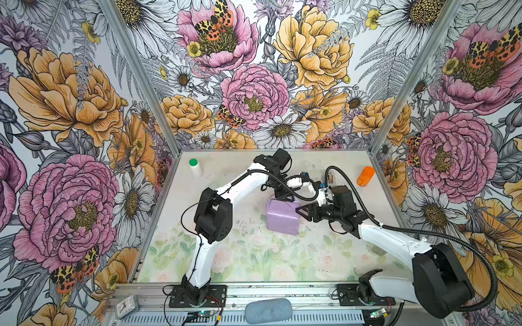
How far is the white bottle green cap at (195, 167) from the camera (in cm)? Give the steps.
Endpoints: (192, 157), (198, 177)
Real size ≈ 11.2 cm
Size in pixels = √((198 - 192)² + (177 - 157)²) = 21 px
Focal length ≈ 210 px
Distance from the camera = focal length · real size / size in pixels = 210 · 11.2 / 21 = 112.0 cm
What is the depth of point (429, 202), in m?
0.863
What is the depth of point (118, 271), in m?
0.781
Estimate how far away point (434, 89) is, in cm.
83.7
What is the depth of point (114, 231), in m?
0.767
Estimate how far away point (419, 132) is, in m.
0.918
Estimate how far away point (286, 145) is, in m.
1.275
